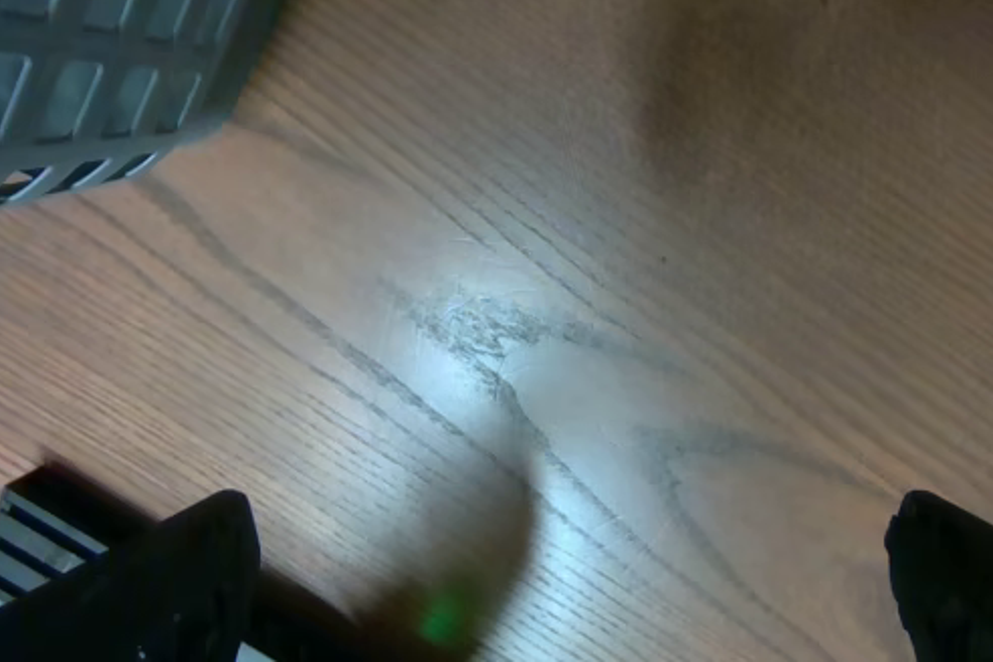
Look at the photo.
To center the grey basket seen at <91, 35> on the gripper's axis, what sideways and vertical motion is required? 11.5 cm left, 6.1 cm up.
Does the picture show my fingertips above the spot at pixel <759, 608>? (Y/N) Y.
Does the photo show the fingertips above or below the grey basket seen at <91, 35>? Below.
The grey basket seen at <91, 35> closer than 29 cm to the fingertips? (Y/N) Y.
